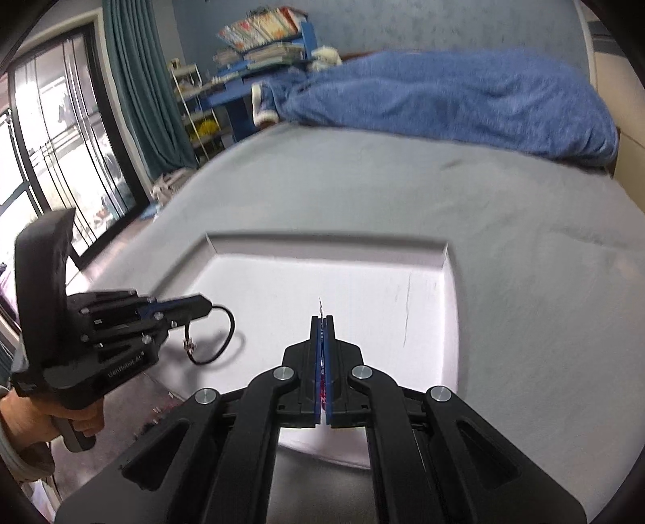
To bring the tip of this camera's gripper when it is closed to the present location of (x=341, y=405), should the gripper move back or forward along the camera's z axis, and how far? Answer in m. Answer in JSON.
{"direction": "back", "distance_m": 0.061}

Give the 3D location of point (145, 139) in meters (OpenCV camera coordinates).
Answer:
(-1.312, -0.945, 1.353)

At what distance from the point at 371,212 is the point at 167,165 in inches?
74.35

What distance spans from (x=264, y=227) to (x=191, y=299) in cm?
19.3

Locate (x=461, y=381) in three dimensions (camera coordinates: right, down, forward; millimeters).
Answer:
(86, 71, 121)

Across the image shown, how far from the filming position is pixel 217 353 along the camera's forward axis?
201mm

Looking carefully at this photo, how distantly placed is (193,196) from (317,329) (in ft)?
1.724

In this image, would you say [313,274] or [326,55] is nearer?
[313,274]

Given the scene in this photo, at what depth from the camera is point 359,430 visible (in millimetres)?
136

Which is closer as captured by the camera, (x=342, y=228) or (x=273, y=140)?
(x=342, y=228)

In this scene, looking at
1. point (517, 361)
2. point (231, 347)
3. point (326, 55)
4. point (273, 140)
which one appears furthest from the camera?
point (326, 55)

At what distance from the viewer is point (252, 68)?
0.926 m

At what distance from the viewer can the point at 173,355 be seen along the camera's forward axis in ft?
0.669

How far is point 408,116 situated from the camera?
2.158ft

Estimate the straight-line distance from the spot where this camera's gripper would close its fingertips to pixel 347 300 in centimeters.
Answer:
9.6

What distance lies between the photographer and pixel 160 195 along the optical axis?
1.341 meters

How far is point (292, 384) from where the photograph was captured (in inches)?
2.99

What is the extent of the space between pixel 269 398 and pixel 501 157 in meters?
0.685

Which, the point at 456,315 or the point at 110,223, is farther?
the point at 110,223

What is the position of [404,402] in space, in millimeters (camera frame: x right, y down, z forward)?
(26, 42, 64)

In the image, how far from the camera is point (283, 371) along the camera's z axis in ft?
0.263

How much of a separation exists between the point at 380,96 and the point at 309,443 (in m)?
0.918

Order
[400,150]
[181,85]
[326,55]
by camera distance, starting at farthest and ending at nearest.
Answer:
[181,85] > [326,55] > [400,150]

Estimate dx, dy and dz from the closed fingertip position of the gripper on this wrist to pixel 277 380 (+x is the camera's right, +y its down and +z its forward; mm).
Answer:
(-15, 2, -53)

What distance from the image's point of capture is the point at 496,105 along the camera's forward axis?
514 millimetres

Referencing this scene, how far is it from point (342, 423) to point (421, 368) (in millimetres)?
119

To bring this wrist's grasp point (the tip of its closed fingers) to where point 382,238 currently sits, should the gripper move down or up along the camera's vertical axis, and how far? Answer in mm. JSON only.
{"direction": "up", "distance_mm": 61}
